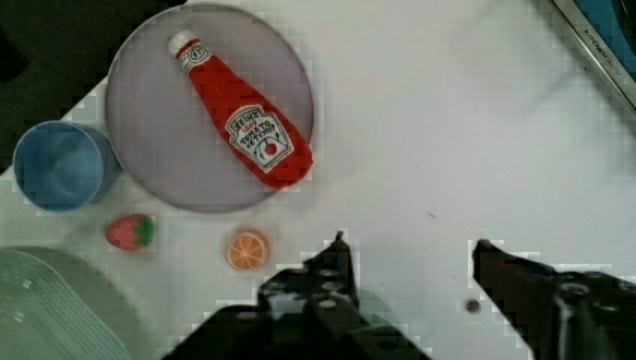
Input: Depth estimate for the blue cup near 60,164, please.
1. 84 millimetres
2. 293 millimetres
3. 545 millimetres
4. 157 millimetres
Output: 3.
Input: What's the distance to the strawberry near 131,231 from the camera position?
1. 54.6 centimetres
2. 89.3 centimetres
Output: 1.
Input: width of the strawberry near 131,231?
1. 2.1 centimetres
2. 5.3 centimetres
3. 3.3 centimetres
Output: 2.
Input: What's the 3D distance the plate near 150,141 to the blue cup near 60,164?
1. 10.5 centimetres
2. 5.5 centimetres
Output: 1.
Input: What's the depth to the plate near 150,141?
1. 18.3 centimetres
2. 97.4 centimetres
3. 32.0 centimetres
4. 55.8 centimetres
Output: 4.
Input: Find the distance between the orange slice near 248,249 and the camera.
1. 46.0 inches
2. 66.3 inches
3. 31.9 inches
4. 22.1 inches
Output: 4.
